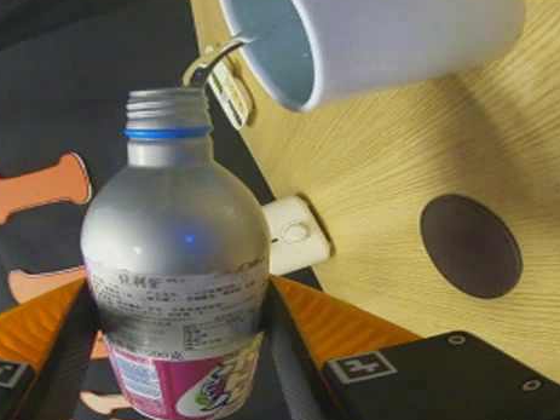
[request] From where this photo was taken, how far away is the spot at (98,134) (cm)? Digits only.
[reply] 81.5
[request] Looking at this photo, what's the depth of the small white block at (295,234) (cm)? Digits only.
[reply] 51.1
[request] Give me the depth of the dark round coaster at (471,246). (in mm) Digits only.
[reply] 229
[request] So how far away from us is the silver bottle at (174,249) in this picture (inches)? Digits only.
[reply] 4.1
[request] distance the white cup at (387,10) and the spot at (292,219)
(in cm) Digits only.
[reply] 43.0
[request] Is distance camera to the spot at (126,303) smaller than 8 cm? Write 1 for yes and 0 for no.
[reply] 0
